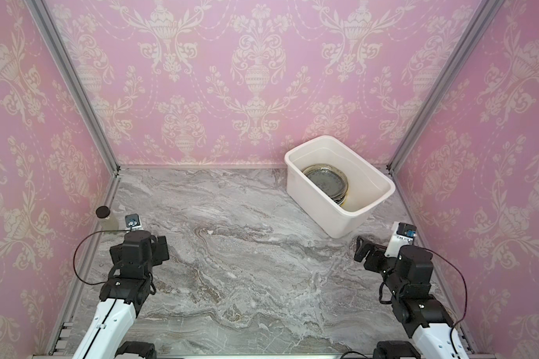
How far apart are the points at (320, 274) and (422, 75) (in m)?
0.733
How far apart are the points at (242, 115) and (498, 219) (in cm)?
82.9
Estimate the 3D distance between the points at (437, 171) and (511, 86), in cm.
33.4
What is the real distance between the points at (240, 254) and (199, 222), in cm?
20.2
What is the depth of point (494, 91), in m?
0.794
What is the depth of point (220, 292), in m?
0.897
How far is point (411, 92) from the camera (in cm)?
100.3
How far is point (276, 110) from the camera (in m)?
1.060
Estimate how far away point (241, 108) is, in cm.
105.4
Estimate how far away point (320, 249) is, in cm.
99.0
